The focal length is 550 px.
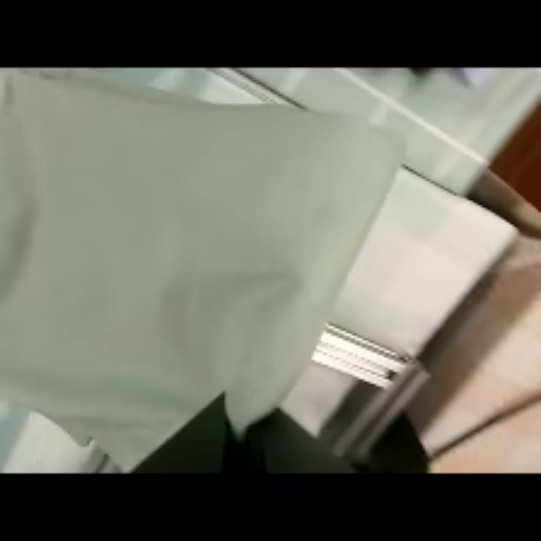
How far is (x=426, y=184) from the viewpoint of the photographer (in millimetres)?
350

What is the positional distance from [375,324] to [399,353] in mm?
31

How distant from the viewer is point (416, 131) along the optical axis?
33.7 cm

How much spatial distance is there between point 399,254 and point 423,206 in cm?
3.4

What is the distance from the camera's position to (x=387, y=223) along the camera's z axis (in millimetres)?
357

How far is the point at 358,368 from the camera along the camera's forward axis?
15.58 inches

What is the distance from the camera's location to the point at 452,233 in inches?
14.37

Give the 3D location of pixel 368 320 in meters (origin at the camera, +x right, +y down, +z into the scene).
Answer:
(0.092, 0.013, 0.384)

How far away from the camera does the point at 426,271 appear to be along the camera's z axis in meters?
0.374

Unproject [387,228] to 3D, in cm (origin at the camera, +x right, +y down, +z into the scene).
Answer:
(9.8, -4.7, 35.8)

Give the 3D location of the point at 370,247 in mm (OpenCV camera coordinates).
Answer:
(88, -35, 361)

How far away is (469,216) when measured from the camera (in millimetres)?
362

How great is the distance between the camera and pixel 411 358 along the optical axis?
400 millimetres

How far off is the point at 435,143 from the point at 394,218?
5.1 cm

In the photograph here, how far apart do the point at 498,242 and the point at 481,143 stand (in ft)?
0.224

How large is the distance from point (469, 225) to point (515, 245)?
0.125 feet

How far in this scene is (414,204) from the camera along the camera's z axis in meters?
0.354
